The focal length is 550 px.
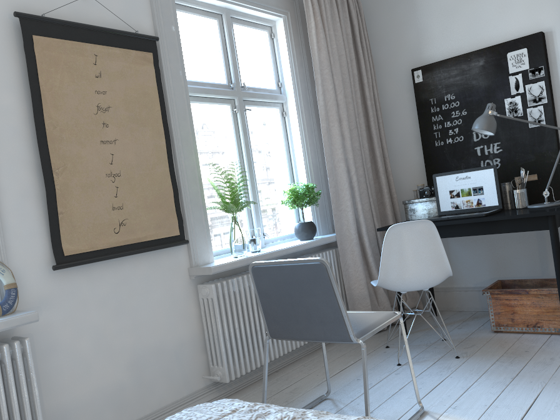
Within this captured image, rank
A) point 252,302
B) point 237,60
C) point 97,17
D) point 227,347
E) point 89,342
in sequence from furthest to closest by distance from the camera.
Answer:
point 237,60 → point 252,302 → point 227,347 → point 97,17 → point 89,342

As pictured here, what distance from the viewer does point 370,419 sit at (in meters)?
1.09

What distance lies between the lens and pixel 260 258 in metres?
3.25

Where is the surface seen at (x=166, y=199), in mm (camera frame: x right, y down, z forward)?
(-603, -58, 2936)

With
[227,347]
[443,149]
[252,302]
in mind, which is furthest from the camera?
[443,149]

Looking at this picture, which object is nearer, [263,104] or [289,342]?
[289,342]

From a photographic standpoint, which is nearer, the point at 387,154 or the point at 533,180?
the point at 533,180

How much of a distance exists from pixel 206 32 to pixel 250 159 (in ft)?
2.80

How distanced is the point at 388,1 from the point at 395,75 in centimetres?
58

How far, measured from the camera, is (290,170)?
4.04m

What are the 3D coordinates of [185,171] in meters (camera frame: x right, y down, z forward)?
(-0.52, -0.21, 3.09)

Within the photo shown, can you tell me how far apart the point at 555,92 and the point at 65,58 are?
3.10 metres

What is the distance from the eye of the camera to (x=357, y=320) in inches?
98.4

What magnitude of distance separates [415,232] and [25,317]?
2.03m

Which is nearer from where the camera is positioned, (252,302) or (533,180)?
(252,302)

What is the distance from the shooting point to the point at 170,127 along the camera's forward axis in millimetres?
3046

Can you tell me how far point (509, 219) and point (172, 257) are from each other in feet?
6.55

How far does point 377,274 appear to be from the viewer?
13.1 ft

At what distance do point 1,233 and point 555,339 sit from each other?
301 centimetres

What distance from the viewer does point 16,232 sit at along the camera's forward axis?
91.8 inches

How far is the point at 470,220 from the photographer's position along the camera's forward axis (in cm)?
343

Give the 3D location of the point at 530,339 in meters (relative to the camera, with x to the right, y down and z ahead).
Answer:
(1.51, 0.78, 3.35)

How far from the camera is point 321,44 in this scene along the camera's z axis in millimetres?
3922
